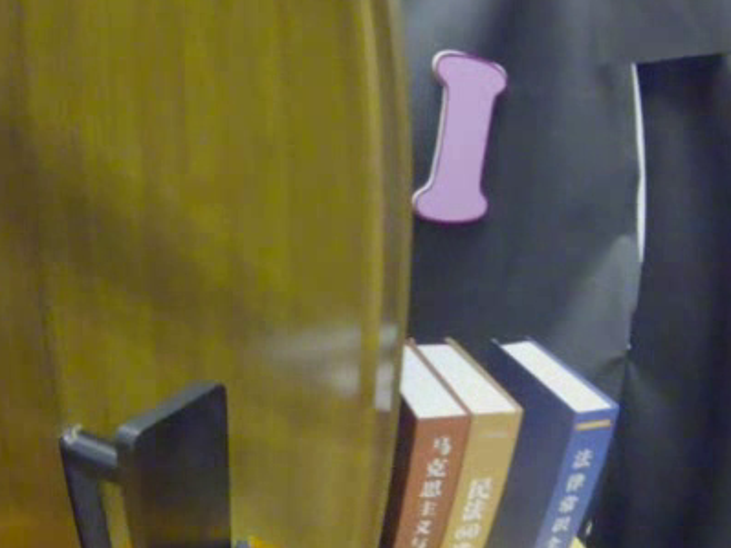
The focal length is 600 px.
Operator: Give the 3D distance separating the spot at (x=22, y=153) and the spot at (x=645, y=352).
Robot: 123.0 cm
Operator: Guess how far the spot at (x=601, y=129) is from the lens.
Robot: I'd estimate 109.9 cm.
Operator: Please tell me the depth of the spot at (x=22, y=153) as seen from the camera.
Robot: 11.9 cm from the camera.
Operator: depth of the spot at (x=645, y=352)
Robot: The spot at (x=645, y=352) sits about 112.4 cm away.
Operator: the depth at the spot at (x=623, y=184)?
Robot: 112.8 cm or so.
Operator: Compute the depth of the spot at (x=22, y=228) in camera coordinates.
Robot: It's 12.1 cm away.
